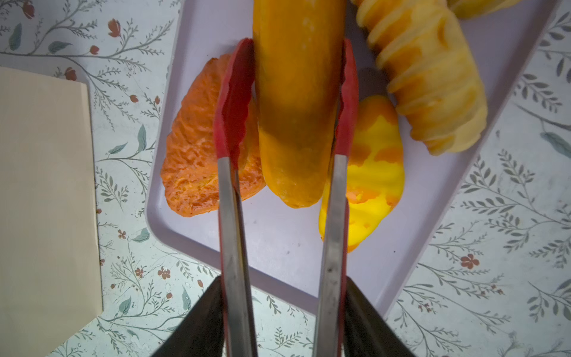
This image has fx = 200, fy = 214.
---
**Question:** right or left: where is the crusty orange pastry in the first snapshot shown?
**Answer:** Left.

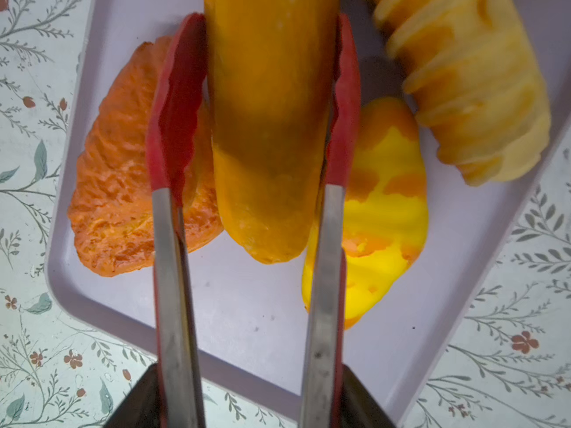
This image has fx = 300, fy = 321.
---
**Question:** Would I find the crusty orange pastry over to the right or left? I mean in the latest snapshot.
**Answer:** Left.

